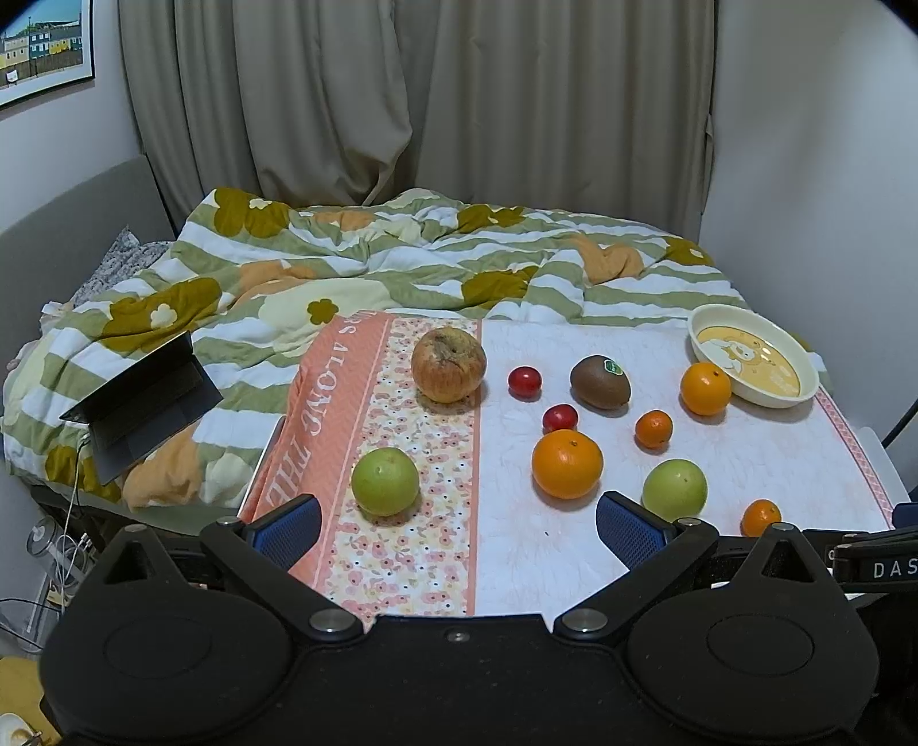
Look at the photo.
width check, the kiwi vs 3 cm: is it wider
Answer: Yes
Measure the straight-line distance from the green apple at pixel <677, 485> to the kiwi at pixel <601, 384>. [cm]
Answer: The Euclidean distance from the green apple at pixel <677, 485> to the kiwi at pixel <601, 384> measures 13.7 cm.
